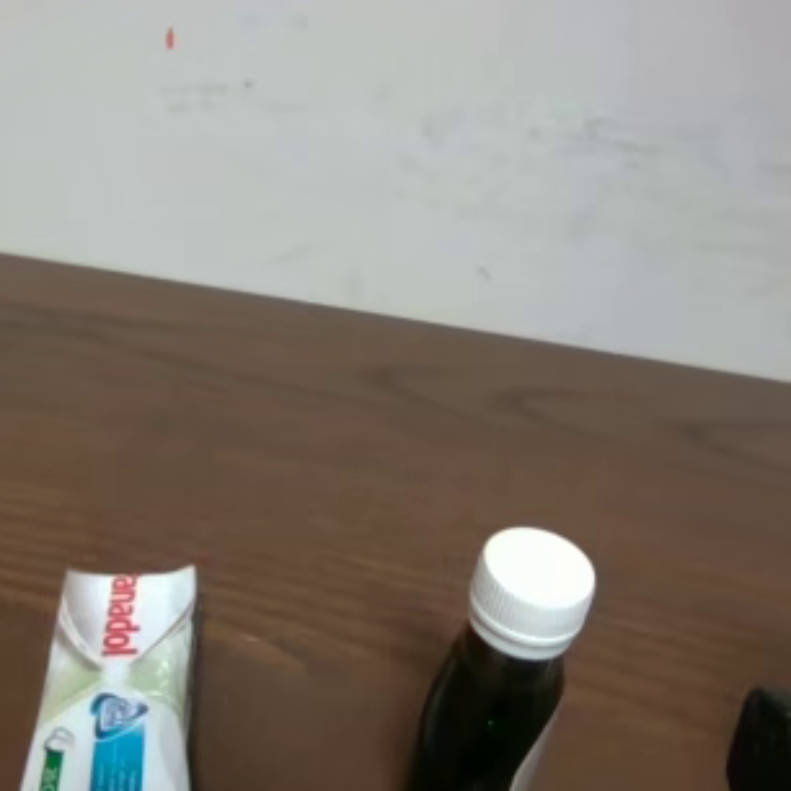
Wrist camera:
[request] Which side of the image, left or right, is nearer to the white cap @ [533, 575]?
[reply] right
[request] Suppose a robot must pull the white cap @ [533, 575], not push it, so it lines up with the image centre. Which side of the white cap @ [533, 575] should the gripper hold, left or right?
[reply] left
